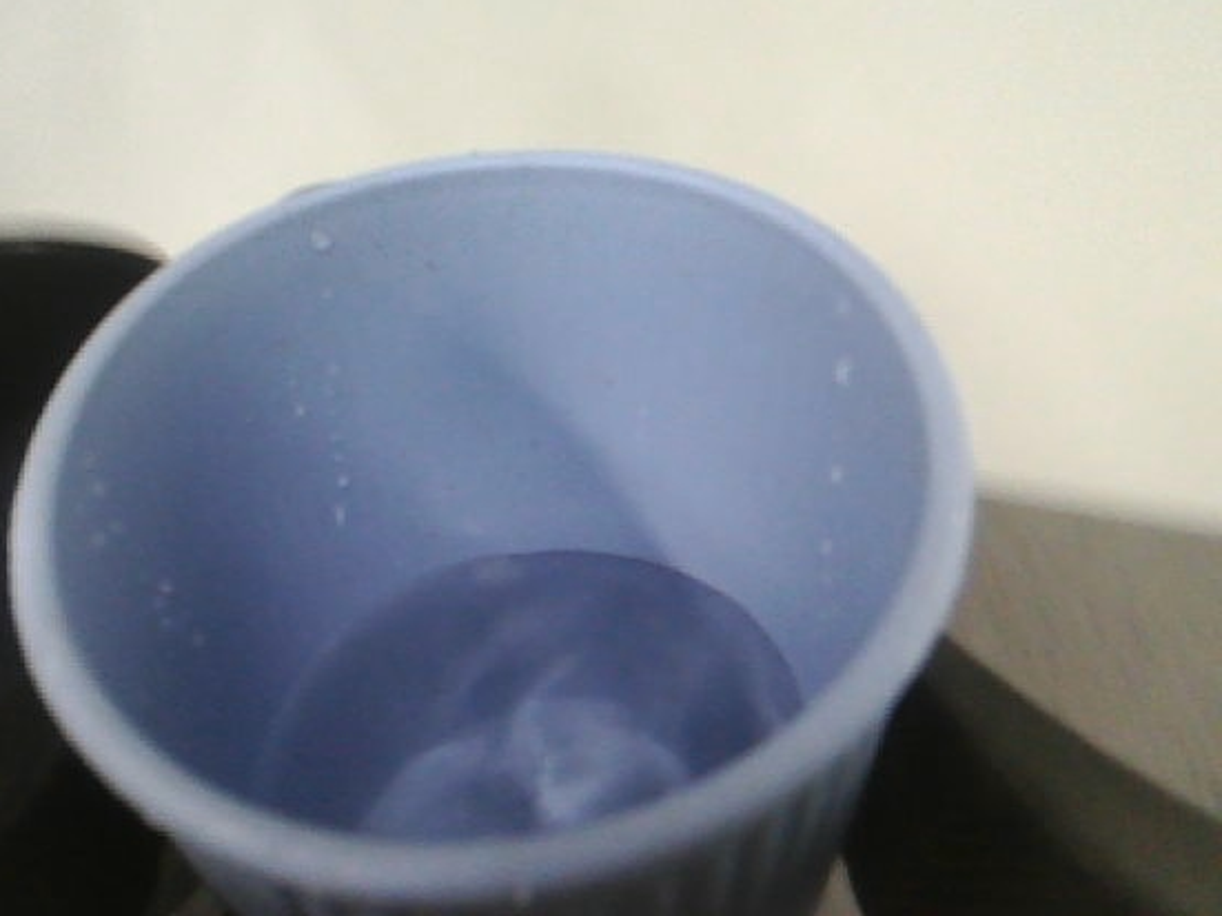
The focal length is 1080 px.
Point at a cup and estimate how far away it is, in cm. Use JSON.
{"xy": [426, 367], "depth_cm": 12.9}
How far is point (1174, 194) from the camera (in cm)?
38.2
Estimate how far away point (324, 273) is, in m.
0.117
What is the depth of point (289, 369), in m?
0.119
